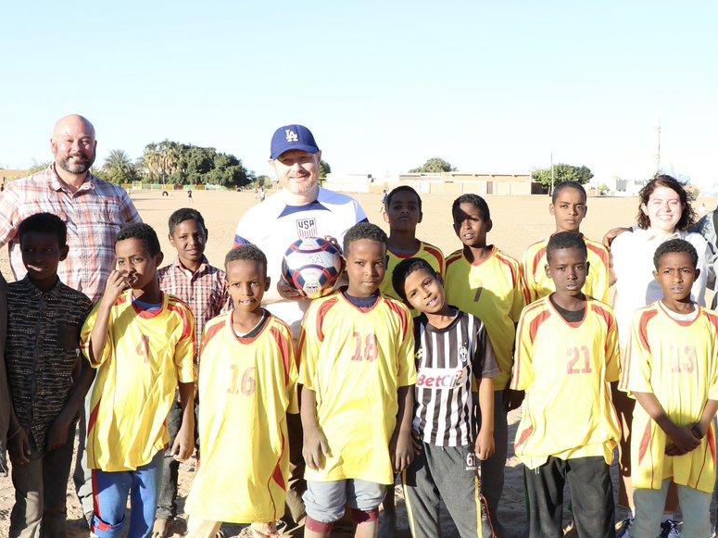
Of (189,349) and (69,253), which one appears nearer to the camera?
(189,349)

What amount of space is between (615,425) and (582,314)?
0.63 metres

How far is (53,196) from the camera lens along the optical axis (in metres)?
5.03

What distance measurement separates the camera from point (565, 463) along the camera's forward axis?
13.2ft

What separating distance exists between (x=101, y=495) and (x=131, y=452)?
0.31m

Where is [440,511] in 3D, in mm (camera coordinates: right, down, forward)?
(592, 1759, 5296)

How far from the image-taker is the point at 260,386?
153 inches

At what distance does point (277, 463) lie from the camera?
3.95m

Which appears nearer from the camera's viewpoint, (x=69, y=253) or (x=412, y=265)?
(x=412, y=265)

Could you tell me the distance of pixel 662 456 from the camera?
12.8ft

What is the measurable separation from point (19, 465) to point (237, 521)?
1209mm

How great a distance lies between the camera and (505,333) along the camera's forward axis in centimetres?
463

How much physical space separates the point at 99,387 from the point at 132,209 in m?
1.72

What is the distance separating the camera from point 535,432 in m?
4.00

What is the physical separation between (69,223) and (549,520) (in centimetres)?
355

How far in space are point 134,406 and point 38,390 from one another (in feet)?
1.62

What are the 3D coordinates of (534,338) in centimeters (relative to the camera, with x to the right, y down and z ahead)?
(98, 39, 406)

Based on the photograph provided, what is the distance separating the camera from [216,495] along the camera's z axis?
3860 millimetres

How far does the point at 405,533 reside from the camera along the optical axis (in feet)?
16.3

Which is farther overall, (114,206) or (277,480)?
(114,206)

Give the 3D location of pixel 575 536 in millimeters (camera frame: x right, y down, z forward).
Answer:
(1481, 1832, 4919)
